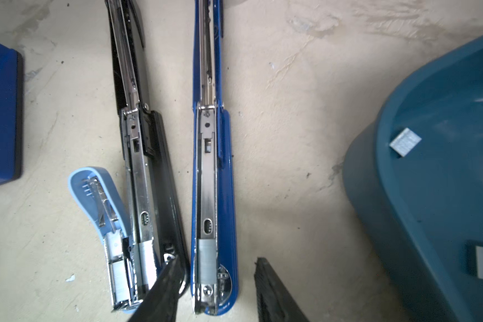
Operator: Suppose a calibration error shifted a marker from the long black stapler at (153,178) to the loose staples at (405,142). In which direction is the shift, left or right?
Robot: Right
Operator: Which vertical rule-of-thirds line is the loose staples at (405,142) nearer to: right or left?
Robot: Right
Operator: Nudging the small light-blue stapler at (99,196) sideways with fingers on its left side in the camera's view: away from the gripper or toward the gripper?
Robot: Toward the gripper
